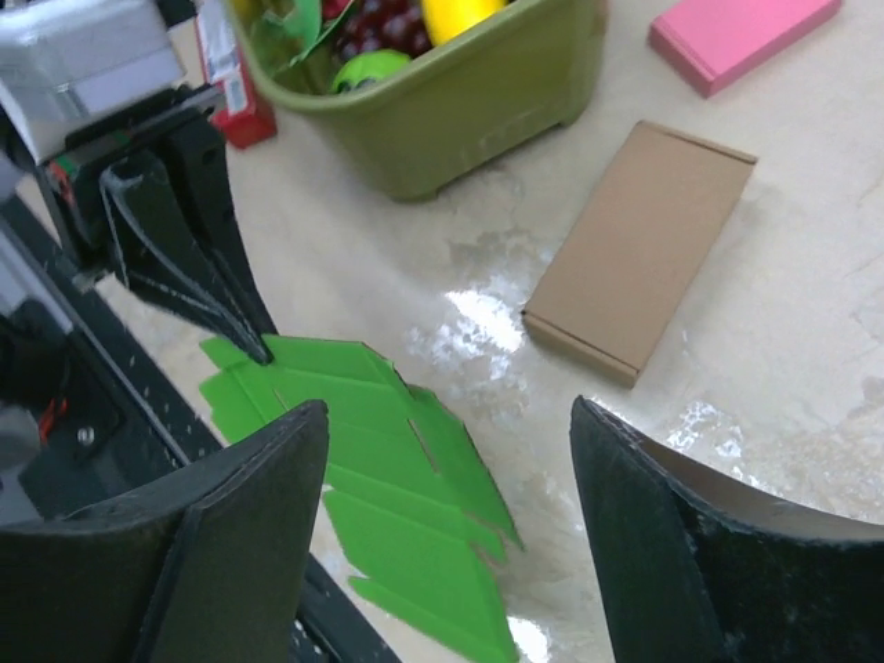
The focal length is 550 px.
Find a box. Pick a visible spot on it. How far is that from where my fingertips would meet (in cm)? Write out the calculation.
Where the fingertips would meet: pixel (447, 405), depth ≈ 14.9 cm
Box: pixel (602, 304), depth ≈ 38.0 cm
Ahead = object depth - fingertip depth = 38.0 - 14.9 = 23.1 cm
Right of the fingertips ≈ 10.6 cm
Down from the fingertips ≈ -4.3 cm
Straight-line distance = √(ahead² + right² + down²) = √(23.1² + 10.6² + (-4.3)²) = 25.8 cm
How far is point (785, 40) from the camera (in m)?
0.44
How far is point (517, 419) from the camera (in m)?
0.42
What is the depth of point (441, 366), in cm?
45.1
